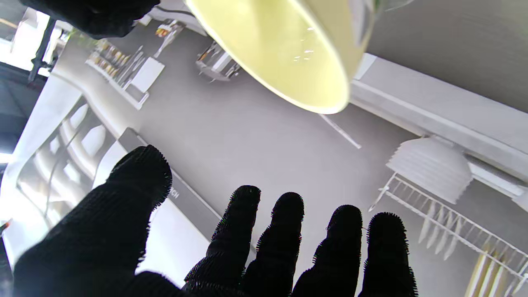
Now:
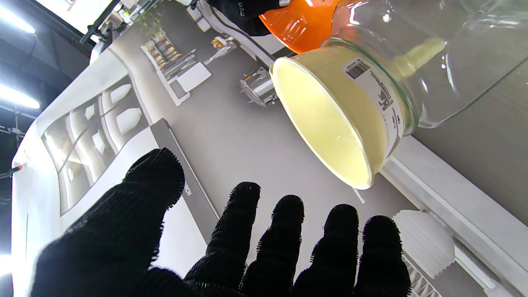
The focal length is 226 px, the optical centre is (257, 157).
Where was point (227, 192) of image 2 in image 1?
[215, 181]
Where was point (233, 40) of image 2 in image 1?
[177, 23]
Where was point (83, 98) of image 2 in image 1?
[45, 134]
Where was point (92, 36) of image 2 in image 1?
[40, 70]
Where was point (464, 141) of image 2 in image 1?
[449, 42]
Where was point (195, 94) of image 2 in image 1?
[154, 92]
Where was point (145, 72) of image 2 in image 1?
[98, 86]
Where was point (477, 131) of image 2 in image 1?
[462, 23]
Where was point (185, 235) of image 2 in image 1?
[185, 239]
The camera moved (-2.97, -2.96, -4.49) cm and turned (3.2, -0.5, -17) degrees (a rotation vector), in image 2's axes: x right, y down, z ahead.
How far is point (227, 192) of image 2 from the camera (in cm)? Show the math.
In image 1: (215, 181)
Lens distortion: small
With the camera's turn undone = (215, 181) rotated by (-3.2, 0.5, 17) degrees = (210, 180)
Parallax in x = 210 - 227 = -17 px
Pixels from centre = 210 - 257 = -47 px
Depth = (focal length * move right - pixels from centre * move ahead) / parallax = (226 * (-2.97) - (-47) * (-4.49)) / (-17) = (-671.22 - 211.03) / (-17) = -882.25 / (-17) = 51.9 cm
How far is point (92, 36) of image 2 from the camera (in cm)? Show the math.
In image 1: (40, 70)
Lens distortion: small
With the camera's turn undone = (40, 70) rotated by (-3.2, 0.5, 17) degrees = (81, 28)
Parallax in x = 81 - 92 = -11 px
Pixels from centre = 81 - 257 = -176 px
Depth = (focal length * move right - pixels from centre * move ahead) / parallax = (226 * (-2.97) - (-176) * (-4.49)) / (-11) = (-671.22 - 790.24) / (-11) = -1461.46 / (-11) = 132.9 cm
